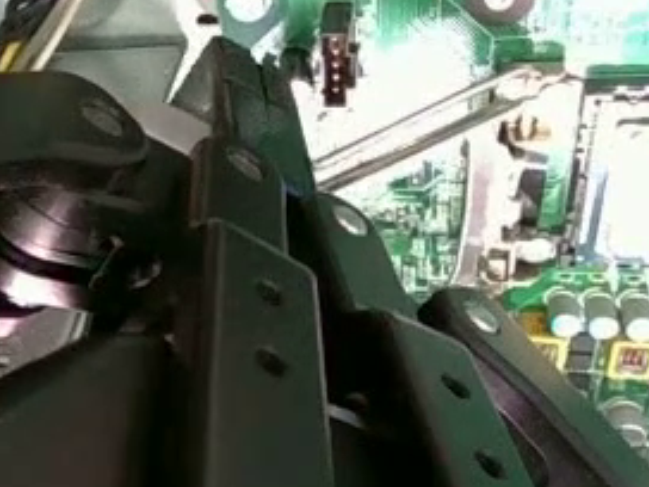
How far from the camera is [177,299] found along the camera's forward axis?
101 mm

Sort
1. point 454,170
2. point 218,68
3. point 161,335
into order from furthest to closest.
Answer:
point 454,170
point 218,68
point 161,335

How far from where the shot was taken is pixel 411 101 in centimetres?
18.6

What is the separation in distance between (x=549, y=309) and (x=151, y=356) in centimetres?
13.7

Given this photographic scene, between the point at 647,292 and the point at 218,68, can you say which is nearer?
the point at 218,68

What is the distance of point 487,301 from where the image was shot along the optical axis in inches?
5.49

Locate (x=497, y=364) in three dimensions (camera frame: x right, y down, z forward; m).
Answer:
(0.022, 0.015, 0.126)

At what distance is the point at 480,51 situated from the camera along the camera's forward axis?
17.8 cm

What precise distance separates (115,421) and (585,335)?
16.0 centimetres

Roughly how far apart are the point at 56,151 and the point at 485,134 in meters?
0.10

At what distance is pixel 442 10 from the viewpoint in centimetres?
17.4

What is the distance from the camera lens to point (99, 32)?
190 mm

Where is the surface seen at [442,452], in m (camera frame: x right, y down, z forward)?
(0.011, 0.020, 0.092)

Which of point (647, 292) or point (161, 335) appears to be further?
point (647, 292)

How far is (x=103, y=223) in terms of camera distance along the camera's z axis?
4.58 inches

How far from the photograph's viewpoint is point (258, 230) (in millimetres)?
118

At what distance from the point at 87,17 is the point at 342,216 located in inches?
3.20

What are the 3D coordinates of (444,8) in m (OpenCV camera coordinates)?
(0.020, -0.041, 0.173)

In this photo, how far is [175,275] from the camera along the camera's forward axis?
0.11 m

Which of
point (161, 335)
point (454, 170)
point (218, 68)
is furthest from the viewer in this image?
point (454, 170)

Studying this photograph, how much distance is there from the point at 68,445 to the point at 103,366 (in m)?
0.01

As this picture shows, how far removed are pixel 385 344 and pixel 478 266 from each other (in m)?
0.10

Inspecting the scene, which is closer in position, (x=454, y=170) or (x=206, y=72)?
(x=206, y=72)
